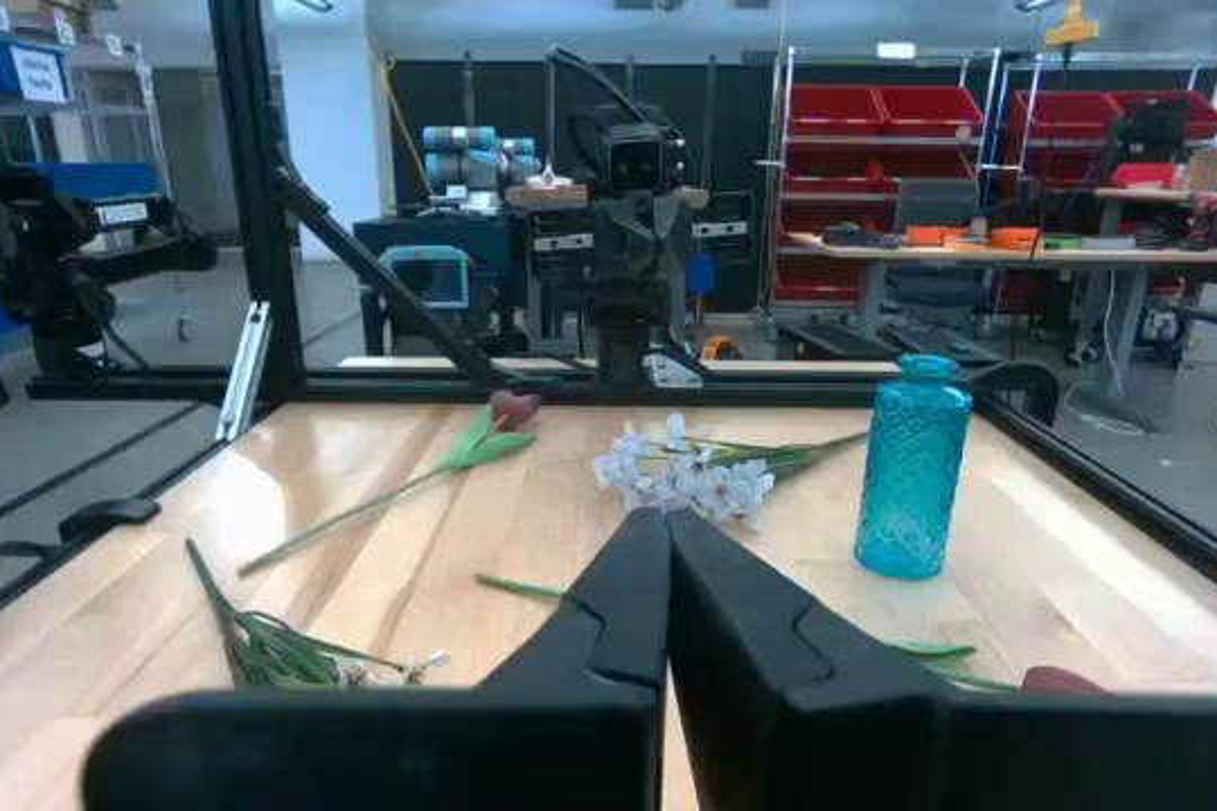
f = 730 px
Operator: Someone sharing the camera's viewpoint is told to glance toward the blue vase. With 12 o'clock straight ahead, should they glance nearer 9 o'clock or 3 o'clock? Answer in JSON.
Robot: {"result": "3 o'clock"}
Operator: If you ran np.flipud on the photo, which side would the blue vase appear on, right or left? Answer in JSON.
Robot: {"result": "right"}
